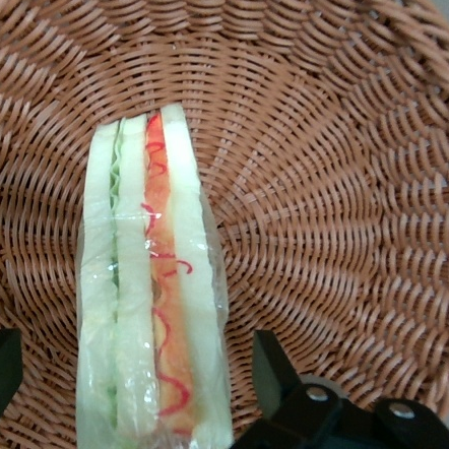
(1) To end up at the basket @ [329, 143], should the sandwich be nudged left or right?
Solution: right
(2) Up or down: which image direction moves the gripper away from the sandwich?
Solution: down
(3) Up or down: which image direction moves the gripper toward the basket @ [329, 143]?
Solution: up
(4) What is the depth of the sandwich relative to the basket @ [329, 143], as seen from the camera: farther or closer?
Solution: closer
